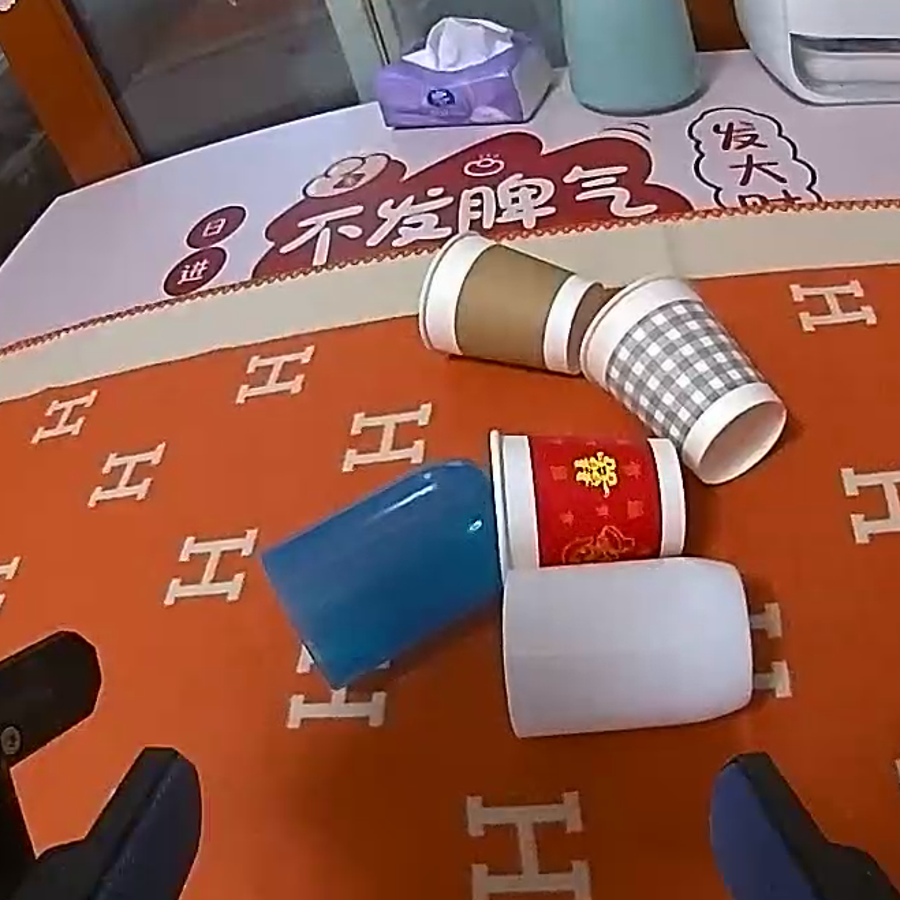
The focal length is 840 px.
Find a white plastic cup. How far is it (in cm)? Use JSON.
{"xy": [626, 643], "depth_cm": 30.2}
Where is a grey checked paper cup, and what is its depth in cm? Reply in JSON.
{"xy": [657, 347], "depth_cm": 37.4}
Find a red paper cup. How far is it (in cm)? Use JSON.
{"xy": [572, 501], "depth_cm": 34.0}
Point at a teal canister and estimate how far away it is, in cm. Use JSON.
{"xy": [626, 27], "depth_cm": 57.0}
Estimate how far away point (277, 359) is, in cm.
53.6
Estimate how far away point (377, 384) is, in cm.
49.6
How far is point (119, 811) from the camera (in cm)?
9.9
